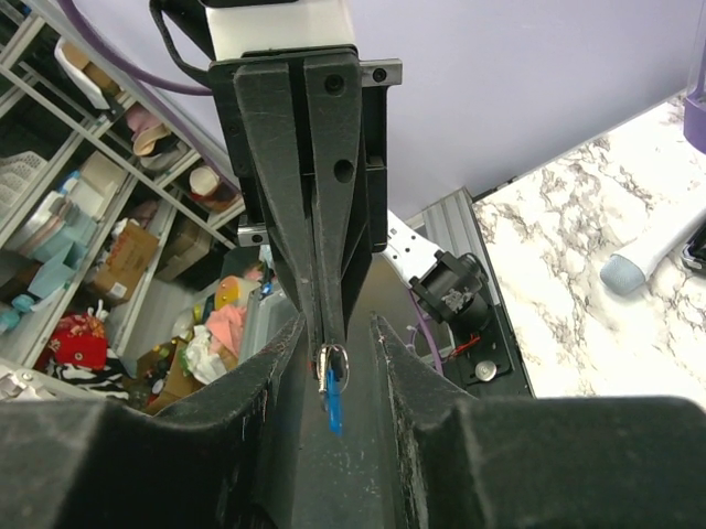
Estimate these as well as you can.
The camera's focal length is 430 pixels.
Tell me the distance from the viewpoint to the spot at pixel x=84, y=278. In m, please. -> Roughly 2.050 metres from the viewpoint.
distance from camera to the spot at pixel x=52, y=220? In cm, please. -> 194.5 centimetres, roughly.
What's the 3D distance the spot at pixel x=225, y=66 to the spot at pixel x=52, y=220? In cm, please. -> 222.2 centimetres or so.
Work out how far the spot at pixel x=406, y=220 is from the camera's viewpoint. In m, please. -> Somewhere near 0.894 metres.
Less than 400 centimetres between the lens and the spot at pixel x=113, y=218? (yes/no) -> yes
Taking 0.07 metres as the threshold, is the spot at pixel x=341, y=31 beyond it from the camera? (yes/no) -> yes
